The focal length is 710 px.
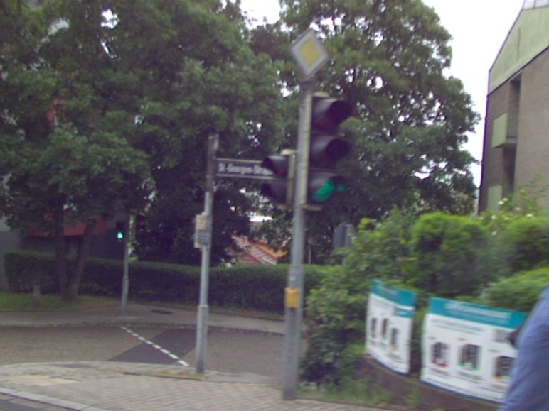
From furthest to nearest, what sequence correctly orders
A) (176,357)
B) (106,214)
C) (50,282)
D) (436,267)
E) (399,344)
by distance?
(50,282)
(106,214)
(176,357)
(436,267)
(399,344)

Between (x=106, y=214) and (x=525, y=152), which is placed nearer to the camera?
(x=106, y=214)

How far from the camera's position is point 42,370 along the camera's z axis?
11.7 m

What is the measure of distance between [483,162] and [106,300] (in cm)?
1911

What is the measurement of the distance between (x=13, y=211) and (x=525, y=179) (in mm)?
17858

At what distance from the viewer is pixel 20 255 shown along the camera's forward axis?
27609 mm

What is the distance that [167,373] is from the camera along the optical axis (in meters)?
13.4

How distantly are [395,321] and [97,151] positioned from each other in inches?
486

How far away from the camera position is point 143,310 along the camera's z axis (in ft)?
75.6

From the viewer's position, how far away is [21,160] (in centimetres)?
1909

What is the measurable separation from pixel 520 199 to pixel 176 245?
15.5 meters

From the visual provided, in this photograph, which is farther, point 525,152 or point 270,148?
point 525,152

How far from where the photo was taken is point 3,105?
73.5 feet

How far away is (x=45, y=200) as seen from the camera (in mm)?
19290

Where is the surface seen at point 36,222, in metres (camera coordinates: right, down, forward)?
(-6.63, 0.47, 19.61)

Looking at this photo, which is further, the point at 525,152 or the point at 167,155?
the point at 525,152

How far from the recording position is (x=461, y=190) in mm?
35028

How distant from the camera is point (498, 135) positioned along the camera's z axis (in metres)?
29.0

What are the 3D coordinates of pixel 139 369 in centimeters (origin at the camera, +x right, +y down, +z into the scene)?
(-263, 310, 1353)

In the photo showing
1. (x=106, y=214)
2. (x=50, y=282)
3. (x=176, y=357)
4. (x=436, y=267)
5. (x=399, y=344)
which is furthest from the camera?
(x=50, y=282)

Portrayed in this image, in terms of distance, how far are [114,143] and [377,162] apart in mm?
14323

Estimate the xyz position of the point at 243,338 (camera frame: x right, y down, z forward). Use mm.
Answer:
(-888, 3683, 20014)

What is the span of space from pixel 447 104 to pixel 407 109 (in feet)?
21.6
